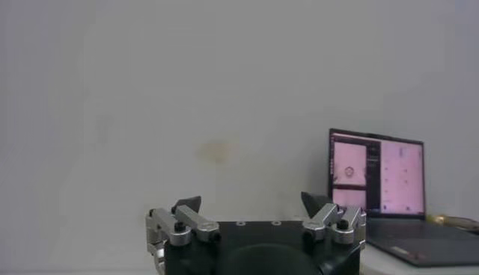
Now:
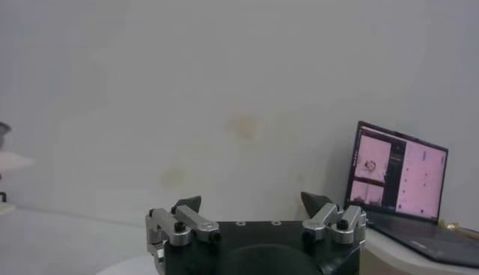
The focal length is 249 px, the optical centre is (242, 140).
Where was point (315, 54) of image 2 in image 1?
[277, 68]
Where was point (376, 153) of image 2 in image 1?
[352, 158]
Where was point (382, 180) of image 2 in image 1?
[363, 184]
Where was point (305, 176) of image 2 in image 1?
[286, 191]
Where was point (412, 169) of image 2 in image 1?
[390, 167]
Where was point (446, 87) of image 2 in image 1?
[411, 81]
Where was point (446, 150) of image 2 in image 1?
[421, 143]
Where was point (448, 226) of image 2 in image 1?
[437, 219]
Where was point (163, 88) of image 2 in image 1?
[128, 125]
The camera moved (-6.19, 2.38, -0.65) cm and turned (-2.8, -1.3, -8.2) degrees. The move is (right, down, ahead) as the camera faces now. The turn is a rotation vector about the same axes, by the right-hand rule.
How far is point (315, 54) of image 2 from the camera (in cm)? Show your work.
Same point in image 1: (277, 68)
Lens distortion: small
With the camera's turn undone = (277, 68) rotated by (2.8, 1.3, 8.2) degrees = (294, 61)
Shift in x = 294 - 315 = -21 px
Pixels from centre = 294 - 242 = 52 px
Depth = (focal length · move right - pixels from centre · move ahead) / shift = (249 · (-6.19) - 52 · (-0.65)) / (-21) = (-1541.31 - (-33.8)) / (-21) = -1507.51 / (-21) = 71.8 cm
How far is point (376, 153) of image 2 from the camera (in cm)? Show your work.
Same point in image 1: (352, 158)
Lens distortion: small
With the camera's turn undone = (352, 158) rotated by (2.8, 1.3, 8.2) degrees = (355, 162)
Shift in x = 355 - 376 = -21 px
Pixels from centre = 355 - 242 = 113 px
Depth = (focal length · move right - pixels from centre · move ahead) / shift = (249 · (-6.19) - 113 · (-0.65)) / (-21) = (-1541.31 - (-73.45)) / (-21) = -1467.86 / (-21) = 69.9 cm
